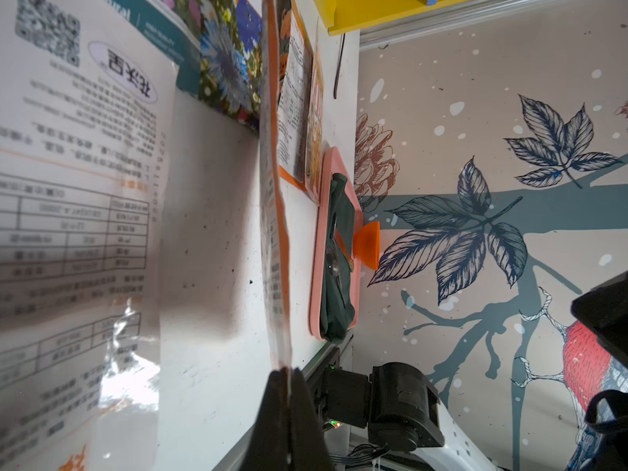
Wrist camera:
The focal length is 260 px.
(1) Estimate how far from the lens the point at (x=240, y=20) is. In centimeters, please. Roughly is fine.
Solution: Around 17 centimeters.
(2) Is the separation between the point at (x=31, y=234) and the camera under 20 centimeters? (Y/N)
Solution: Y
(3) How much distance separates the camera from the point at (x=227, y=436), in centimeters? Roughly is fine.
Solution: It's roughly 18 centimeters from the lens.
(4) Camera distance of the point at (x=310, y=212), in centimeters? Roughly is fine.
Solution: The point at (x=310, y=212) sits about 34 centimeters away.
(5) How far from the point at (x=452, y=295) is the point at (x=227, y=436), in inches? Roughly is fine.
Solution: About 24 inches, straight-line.
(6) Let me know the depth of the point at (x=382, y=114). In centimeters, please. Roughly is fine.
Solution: 74 centimeters.
